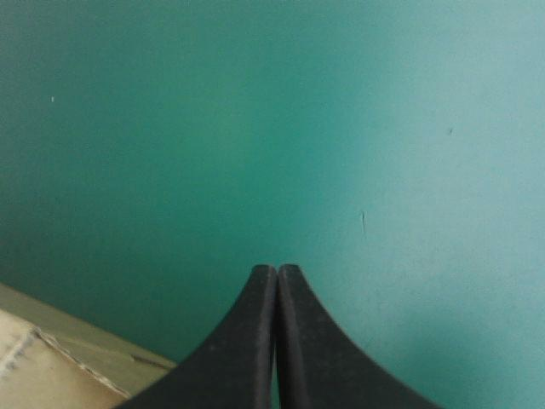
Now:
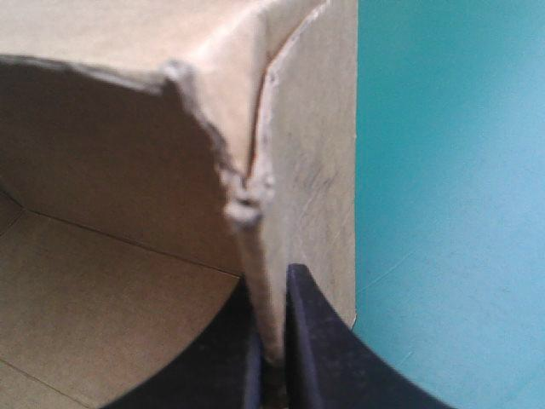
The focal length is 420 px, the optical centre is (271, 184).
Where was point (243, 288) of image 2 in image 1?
on the gripper
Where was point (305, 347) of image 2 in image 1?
on the gripper
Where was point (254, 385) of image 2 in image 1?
on the gripper
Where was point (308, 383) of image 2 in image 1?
on the gripper
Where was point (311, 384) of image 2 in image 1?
on the gripper
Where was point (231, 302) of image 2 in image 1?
on the gripper
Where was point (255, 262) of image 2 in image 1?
moved
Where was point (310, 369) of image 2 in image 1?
on the gripper
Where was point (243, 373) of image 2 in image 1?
on the gripper
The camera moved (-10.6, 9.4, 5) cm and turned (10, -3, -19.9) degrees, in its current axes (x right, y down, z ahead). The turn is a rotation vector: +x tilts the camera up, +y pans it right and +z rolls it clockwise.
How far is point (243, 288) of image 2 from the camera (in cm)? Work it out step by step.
Match in image 1: it moves with the camera, so can't triangulate
Depth by eye ≈ 10.1 cm
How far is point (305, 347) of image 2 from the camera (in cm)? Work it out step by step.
Match in image 1: it moves with the camera, so can't triangulate
Depth by eye ≈ 7.8 cm
